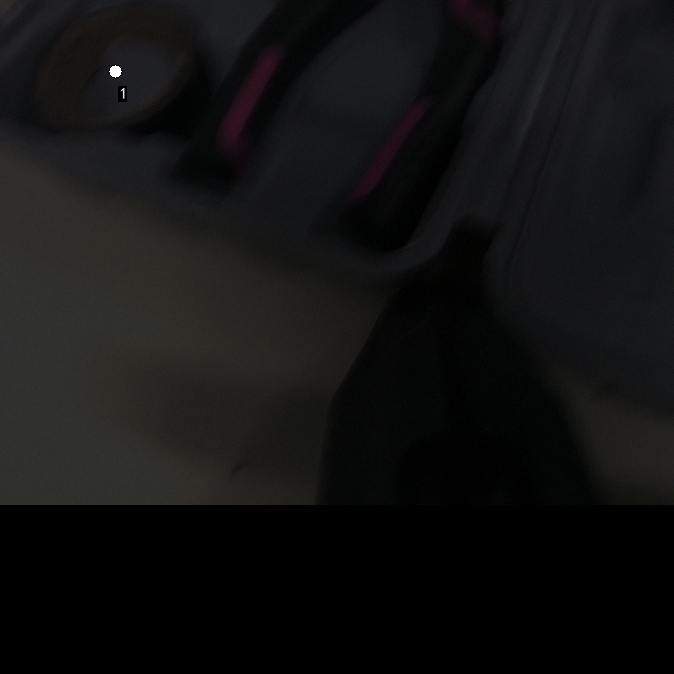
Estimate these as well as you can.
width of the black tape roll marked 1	4.0 cm
